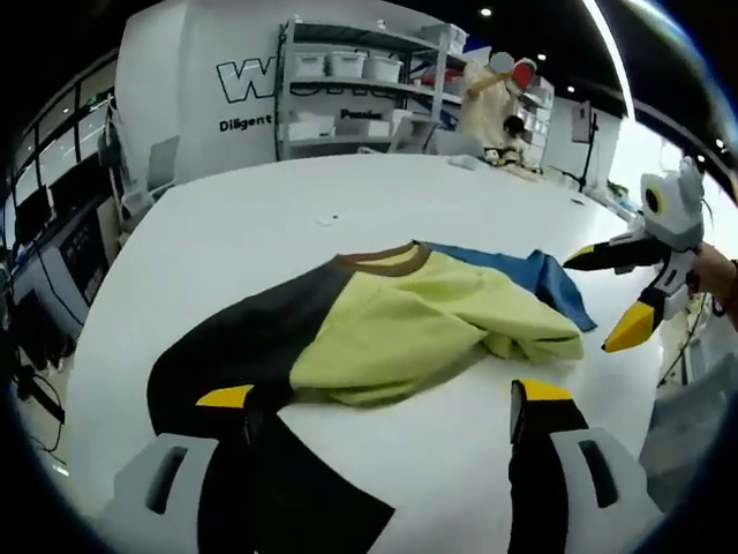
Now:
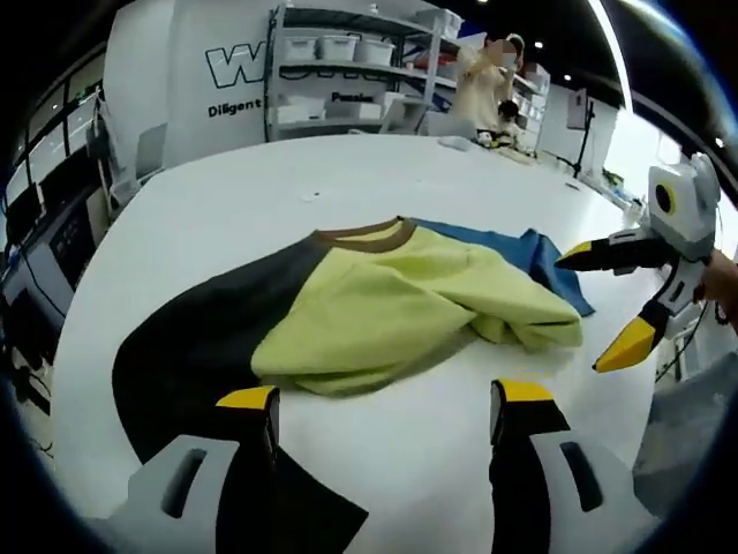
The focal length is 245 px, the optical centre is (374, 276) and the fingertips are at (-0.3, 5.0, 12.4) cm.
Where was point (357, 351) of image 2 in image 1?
[382, 367]
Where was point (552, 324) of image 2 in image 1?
[556, 340]
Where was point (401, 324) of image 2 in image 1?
[422, 343]
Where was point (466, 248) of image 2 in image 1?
[477, 272]
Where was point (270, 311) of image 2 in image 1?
[301, 331]
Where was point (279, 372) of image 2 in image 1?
[311, 385]
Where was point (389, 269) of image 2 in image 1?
[410, 294]
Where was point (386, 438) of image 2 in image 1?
[409, 443]
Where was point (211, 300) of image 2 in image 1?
[245, 321]
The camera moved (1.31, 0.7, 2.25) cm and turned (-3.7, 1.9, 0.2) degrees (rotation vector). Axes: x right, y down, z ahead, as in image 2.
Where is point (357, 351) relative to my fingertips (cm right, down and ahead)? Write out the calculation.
Same point in image 1: (382, 367)
Lens distortion: too large to triangulate
Depth ≈ 15.0 cm
Right of the camera = (x - centre x) × depth / focal length = (357 - 374) × 15.0 / 245 = -1.0 cm
Down from the camera = (y - centre y) × depth / focal length = (351 - 276) × 15.0 / 245 = 4.6 cm
From the fingertips = (right, down, depth) - fingertips = (-1.0, 4.6, 15.0) - (-0.3, 5.0, 12.4) = (-0.7, -0.4, 2.6) cm
Between the fingers? no
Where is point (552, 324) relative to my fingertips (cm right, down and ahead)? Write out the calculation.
Same point in image 1: (556, 340)
Lens distortion: too large to triangulate
Depth ≈ 16.1 cm
Right of the camera ≈ 14.8 cm
Down from the camera ≈ 4.0 cm
From the fingertips = (right, down, depth) - fingertips = (14.8, 4.0, 16.1) - (-0.3, 5.0, 12.4) = (15.1, -1.0, 3.7) cm
Between the fingers? no
